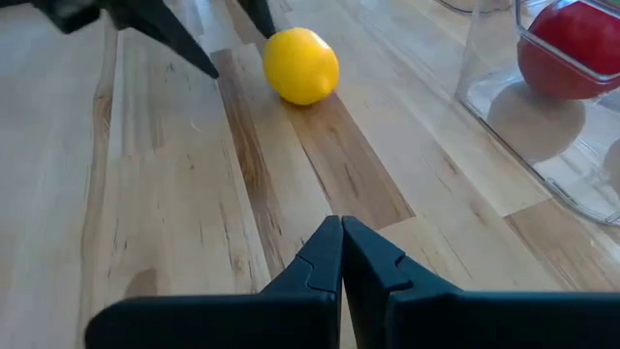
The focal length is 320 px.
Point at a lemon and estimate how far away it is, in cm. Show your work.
Pixel: (300, 61)
Endpoints: (271, 37), (328, 94)
Size in the image = sqrt((328 - 271)**2 + (94 - 37)**2) = 81 px
Physical size ~ 5.9 cm
Depth = focal length * physical size / size in the image = 320 * 5.9 / 81 = 23.3 cm
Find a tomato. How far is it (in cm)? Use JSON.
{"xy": [572, 24], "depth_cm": 19.5}
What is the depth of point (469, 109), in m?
0.24
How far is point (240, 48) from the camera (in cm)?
30.6
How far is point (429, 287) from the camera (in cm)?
6.0
